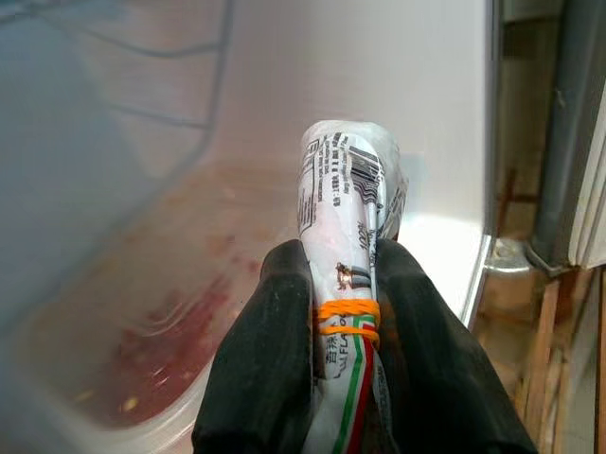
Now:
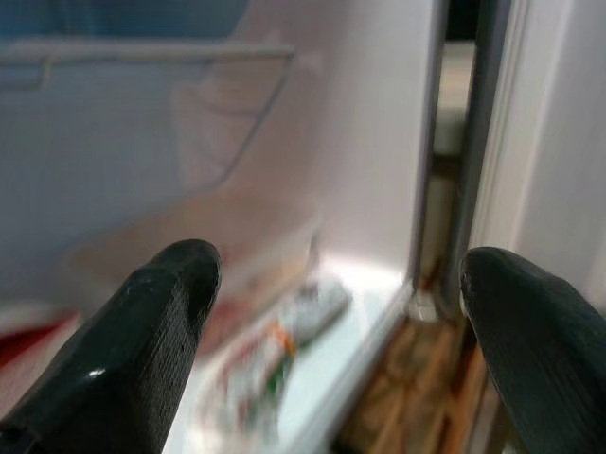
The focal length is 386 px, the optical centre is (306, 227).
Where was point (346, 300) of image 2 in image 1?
hidden
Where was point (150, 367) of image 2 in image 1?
on the gripper
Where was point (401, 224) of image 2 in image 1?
[466, 163]
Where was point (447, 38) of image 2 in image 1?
out of view
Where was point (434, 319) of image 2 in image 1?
[527, 270]
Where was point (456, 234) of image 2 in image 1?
[561, 163]
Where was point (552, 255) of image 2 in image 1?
out of view
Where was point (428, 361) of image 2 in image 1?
[533, 338]
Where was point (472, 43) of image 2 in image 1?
out of view
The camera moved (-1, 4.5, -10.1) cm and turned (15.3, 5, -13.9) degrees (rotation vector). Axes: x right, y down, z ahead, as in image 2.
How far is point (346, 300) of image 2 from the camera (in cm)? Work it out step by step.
Same point in image 1: hidden, so can't triangulate
Depth ≈ 30.8 cm
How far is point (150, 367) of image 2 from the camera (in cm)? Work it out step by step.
Same point in image 1: it moves with the camera, so can't triangulate
Depth ≈ 6.2 cm
